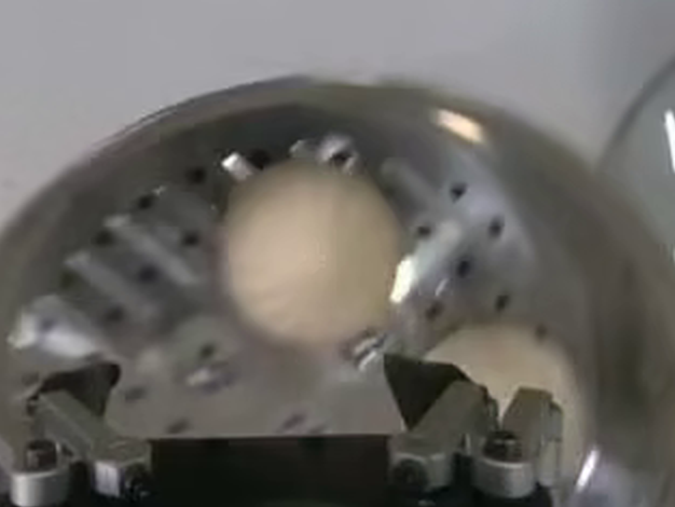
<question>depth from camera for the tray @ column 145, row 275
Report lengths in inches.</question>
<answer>11.8 inches</answer>
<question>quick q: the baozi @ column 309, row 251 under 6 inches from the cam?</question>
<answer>no</answer>
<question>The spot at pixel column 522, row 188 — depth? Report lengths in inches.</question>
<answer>12.5 inches</answer>
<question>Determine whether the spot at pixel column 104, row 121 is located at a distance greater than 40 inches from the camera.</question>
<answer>no</answer>
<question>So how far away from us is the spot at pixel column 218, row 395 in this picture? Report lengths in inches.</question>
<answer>12.4 inches</answer>
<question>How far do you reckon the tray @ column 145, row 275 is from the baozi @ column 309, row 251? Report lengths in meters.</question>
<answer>0.078 meters</answer>
